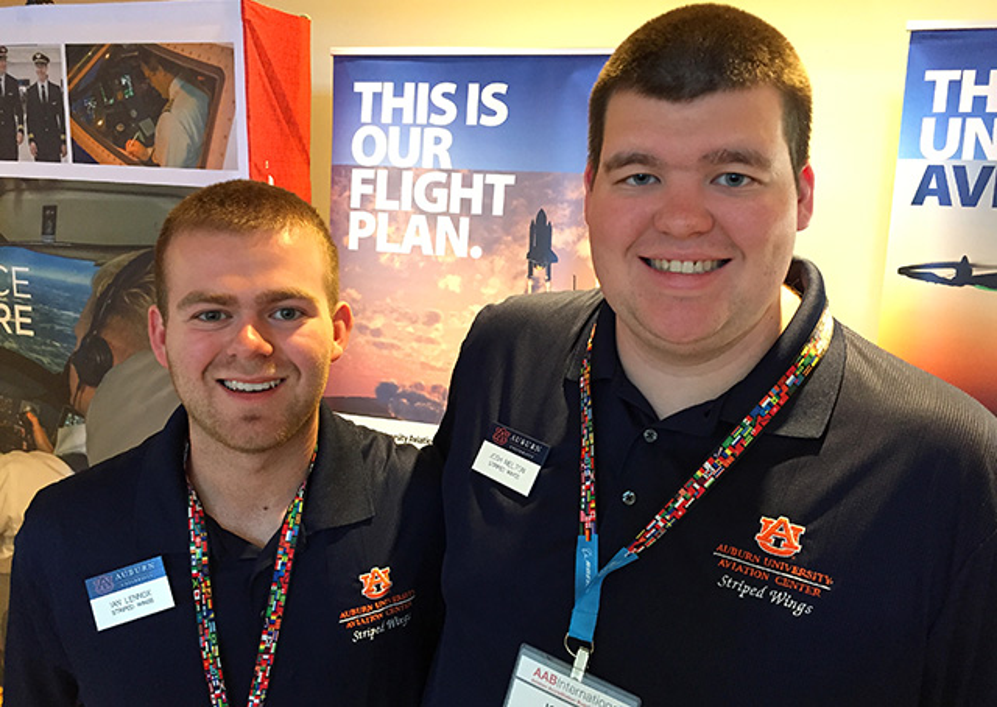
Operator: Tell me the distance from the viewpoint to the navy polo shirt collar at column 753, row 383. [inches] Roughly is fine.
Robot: 38 inches
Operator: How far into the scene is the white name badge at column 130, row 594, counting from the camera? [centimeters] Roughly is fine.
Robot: 104 centimeters
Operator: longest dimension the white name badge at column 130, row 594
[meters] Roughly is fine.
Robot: 0.07 meters
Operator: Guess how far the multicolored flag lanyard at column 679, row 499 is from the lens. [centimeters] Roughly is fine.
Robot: 95 centimeters
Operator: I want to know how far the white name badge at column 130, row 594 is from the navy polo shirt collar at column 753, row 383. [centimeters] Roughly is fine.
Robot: 54 centimeters
